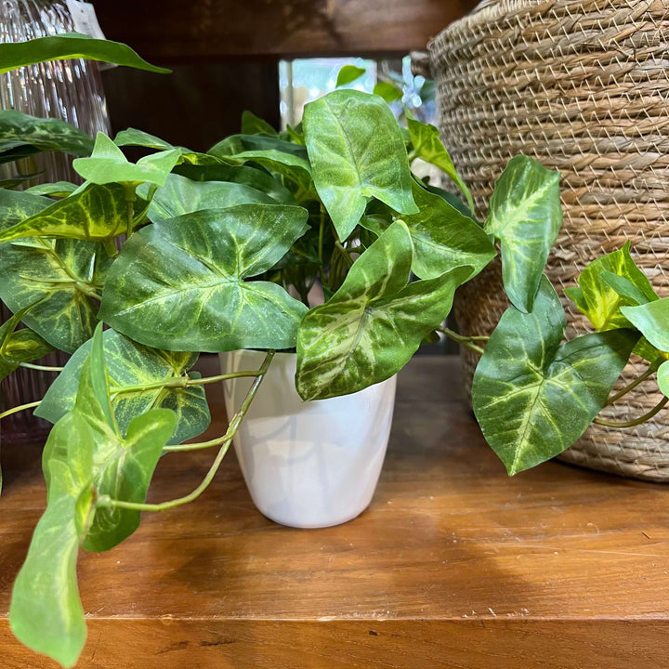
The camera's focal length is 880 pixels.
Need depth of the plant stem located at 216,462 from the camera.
It's about 50.0cm away.
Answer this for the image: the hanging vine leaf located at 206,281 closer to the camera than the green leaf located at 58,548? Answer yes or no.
No
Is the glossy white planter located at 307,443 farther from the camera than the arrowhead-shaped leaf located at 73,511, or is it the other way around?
The glossy white planter sits farther back.
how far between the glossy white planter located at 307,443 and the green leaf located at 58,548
21.1cm or so.
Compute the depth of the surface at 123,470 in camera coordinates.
Roughly 45.1cm.
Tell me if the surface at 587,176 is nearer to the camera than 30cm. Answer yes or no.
No
